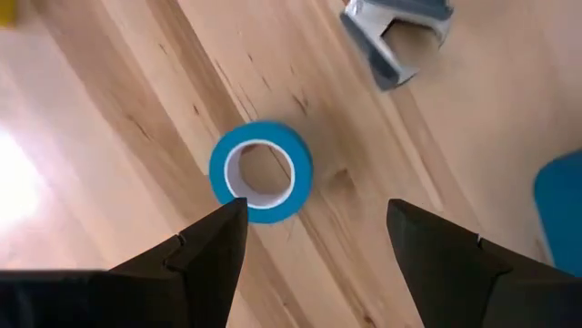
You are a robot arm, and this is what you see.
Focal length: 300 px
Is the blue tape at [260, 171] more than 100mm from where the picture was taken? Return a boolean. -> true
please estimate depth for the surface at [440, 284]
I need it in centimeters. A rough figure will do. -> 8cm
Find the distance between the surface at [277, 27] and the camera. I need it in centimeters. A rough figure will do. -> 18cm
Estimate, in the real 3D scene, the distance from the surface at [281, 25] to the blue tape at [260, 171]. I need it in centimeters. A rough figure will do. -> 9cm
